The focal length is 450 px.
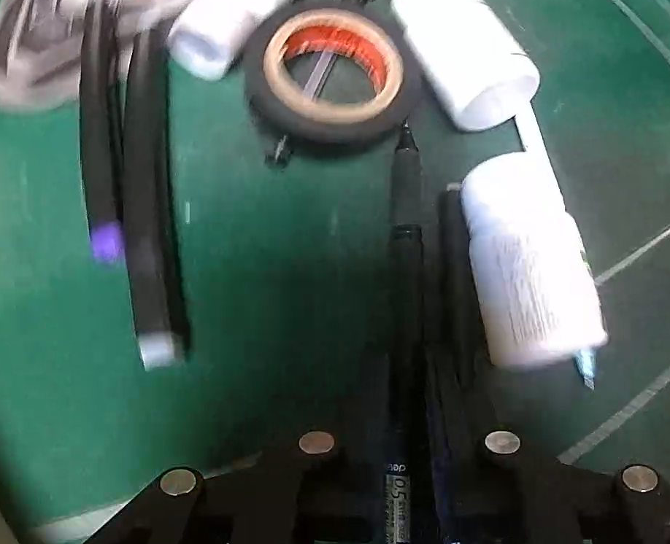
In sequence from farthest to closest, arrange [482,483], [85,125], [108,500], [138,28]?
[138,28] → [85,125] → [108,500] → [482,483]

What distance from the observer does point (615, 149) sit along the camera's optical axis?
0.148 metres

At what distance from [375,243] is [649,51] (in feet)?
0.593

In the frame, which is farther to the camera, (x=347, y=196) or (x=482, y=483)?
(x=347, y=196)

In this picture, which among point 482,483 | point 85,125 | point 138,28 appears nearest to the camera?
point 482,483

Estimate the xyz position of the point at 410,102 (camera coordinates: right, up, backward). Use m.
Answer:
(0.024, 0.055, -0.137)

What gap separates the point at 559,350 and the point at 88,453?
0.463 ft

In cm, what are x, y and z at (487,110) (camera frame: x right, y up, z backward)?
(4.9, 5.3, -13.4)

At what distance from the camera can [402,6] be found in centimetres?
13.9

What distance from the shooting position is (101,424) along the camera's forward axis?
0.404ft

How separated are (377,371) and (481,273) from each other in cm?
3.8

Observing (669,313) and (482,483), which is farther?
(669,313)

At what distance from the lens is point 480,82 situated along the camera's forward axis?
0.402 ft

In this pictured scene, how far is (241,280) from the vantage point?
13.6 cm

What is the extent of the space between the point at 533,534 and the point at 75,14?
10.74 inches

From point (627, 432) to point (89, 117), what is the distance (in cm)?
21.7

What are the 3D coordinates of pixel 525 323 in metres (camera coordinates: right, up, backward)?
(0.045, -0.013, -0.101)

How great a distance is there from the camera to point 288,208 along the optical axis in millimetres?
143

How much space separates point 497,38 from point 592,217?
0.072 m

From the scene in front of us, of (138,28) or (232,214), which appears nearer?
(232,214)

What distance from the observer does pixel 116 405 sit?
125 mm

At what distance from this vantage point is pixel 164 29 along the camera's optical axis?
168mm

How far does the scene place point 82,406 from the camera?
0.125 metres
